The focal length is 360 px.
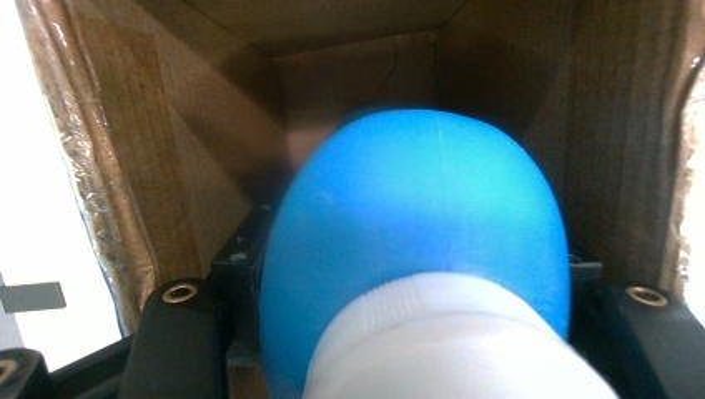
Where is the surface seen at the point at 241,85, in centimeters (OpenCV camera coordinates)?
(-4.4, -4.6, 14.4)

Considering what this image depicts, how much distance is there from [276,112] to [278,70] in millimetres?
27

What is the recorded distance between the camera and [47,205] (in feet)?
0.807

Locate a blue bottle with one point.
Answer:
(416, 241)

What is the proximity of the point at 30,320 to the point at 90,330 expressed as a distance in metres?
0.045

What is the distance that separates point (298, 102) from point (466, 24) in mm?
100

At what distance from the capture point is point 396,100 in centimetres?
20.8

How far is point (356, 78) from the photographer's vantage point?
8.09 inches

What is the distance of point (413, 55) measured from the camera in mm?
201

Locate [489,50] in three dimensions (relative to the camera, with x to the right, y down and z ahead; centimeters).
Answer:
(5.1, -5.6, 13.4)

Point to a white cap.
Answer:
(453, 344)

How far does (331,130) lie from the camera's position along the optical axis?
21.4 centimetres

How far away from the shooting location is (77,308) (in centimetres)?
26.5

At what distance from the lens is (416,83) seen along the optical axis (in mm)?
205

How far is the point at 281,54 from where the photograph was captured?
0.637 ft

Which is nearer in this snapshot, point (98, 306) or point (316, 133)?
point (316, 133)

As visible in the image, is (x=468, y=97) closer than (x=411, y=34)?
Yes

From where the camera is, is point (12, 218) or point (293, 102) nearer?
point (293, 102)
